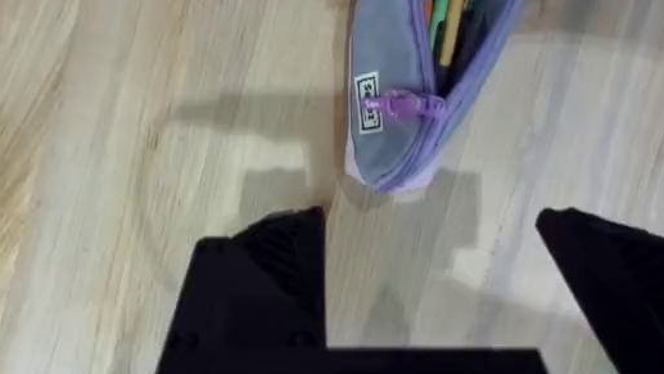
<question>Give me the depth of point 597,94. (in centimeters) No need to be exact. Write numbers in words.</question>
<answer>Thirty-eight centimetres.</answer>
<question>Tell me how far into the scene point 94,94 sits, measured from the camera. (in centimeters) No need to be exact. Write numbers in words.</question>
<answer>Thirty-six centimetres.</answer>
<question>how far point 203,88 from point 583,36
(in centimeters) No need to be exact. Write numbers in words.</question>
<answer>Thirty-one centimetres.</answer>
